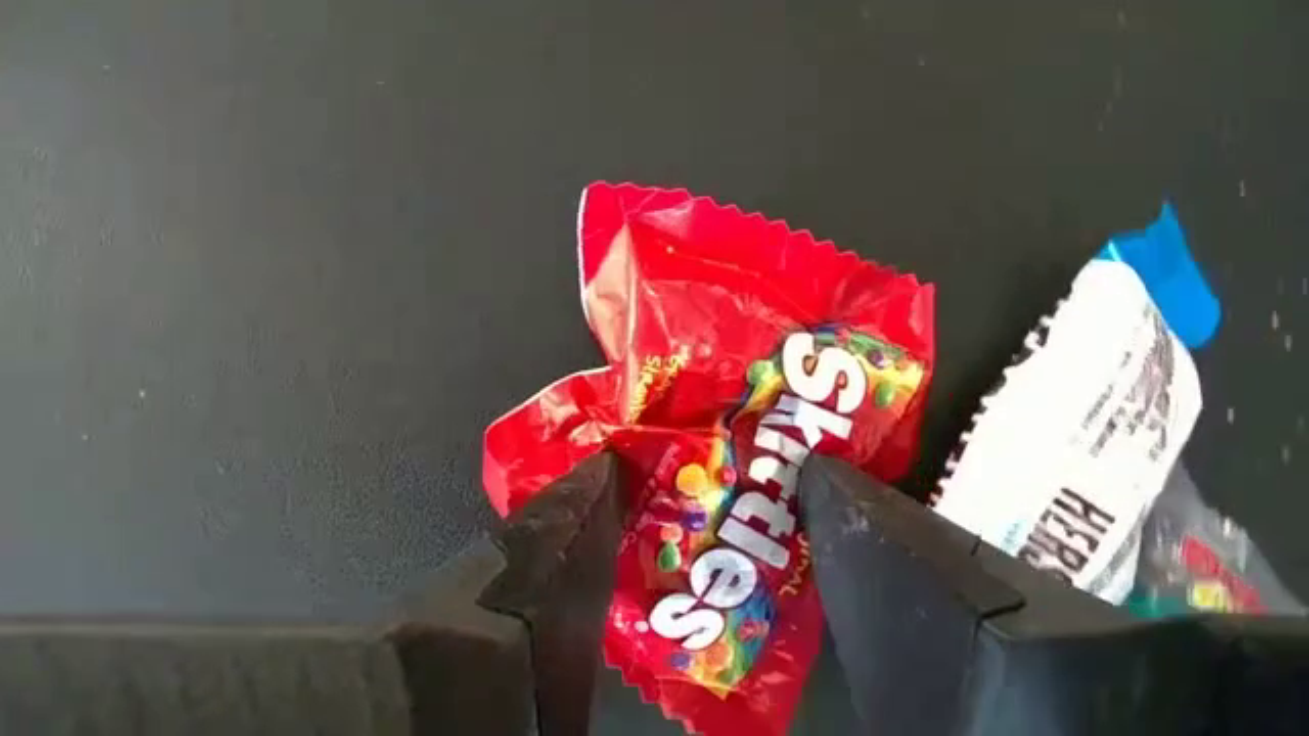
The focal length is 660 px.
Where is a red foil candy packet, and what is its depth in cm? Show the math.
Position in the image: (765, 334)
Endpoints: (610, 664), (787, 230)
Span in pixels = √((787 - 610)² + (664 - 230)²) = 469 px
Actual span ≈ 7.1 cm
Depth = focal length × actual span / span in pixels = 660 × 7.1 / 469 = 10.0 cm
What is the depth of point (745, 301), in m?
0.096
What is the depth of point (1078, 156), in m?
0.115
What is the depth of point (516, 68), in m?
0.112
